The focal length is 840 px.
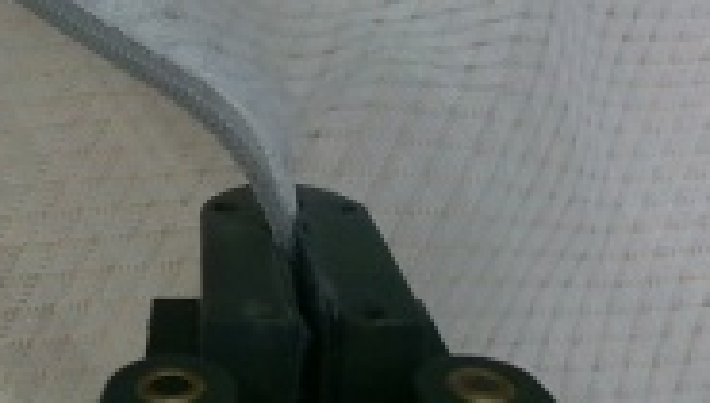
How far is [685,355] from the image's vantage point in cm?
18.7

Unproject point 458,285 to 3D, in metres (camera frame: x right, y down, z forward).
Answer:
(0.020, 0.017, 0.178)

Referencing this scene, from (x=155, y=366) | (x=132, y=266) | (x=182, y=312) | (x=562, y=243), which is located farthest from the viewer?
(x=562, y=243)

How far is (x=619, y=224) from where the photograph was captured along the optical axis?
0.193 m

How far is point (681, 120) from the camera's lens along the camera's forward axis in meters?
0.206

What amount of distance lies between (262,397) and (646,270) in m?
0.133

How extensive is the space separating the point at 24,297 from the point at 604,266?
12.1 cm

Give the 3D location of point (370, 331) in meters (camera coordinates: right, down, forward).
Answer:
(0.001, 0.012, 0.077)

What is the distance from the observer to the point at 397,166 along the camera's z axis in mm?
182

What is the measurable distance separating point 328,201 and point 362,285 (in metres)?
0.028

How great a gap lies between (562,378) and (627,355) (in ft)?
0.051

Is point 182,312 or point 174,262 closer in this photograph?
point 182,312

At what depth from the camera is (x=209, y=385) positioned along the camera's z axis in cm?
6.9

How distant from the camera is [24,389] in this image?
0.148 metres

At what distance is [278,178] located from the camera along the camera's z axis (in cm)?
10.6

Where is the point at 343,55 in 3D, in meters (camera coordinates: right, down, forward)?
(-0.003, -0.032, 0.187)

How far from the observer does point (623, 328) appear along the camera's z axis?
0.608ft

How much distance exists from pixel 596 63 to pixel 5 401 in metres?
0.149

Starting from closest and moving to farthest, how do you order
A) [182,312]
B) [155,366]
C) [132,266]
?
[155,366] → [182,312] → [132,266]

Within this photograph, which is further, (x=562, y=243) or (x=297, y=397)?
(x=562, y=243)

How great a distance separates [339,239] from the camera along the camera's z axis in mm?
94

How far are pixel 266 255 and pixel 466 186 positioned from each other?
101 millimetres

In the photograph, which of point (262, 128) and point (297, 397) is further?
point (262, 128)
